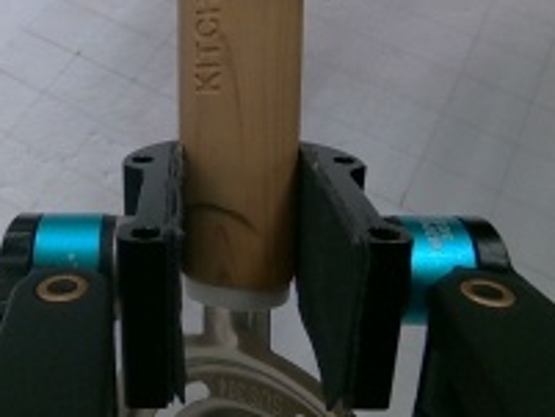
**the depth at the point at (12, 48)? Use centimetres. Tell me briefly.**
The z-distance from the camera to the point at (12, 48) is 19.9 cm.

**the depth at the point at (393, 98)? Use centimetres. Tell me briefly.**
The z-distance from the camera to the point at (393, 98) is 20.7 cm.

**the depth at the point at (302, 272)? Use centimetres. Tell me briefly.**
The z-distance from the camera to the point at (302, 272) is 9.2 cm.

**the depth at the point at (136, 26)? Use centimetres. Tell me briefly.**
The z-distance from the camera to the point at (136, 26) is 20.9 cm.

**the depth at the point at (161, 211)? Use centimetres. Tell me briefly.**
The z-distance from the camera to the point at (161, 211) is 7.3 cm.

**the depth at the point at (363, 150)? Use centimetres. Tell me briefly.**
The z-distance from the camera to the point at (363, 150) is 19.5 cm.

